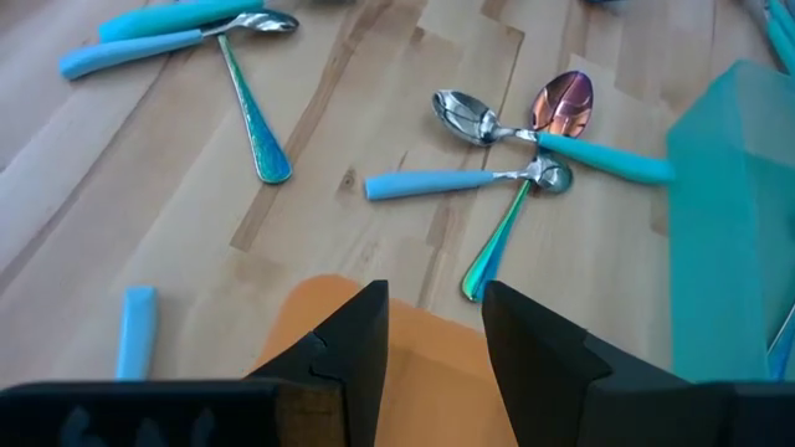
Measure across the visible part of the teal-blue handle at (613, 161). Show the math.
True span ≈ 10.9 cm
Endpoints: (539, 144), (674, 176)
Span in the image = √((674 − 539)² + (176 − 144)²) = 139 px
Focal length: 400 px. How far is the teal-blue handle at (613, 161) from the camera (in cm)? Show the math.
Distance = focal length × true span / span in the image = 400 × 10.9 / 139 = 31.4 cm
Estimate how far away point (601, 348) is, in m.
0.07
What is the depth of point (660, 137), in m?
0.33
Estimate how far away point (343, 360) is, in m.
0.06
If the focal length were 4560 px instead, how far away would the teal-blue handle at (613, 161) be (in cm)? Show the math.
Distance = focal length × true span / span in the image = 4560 × 10.9 / 139 = 357.6 cm
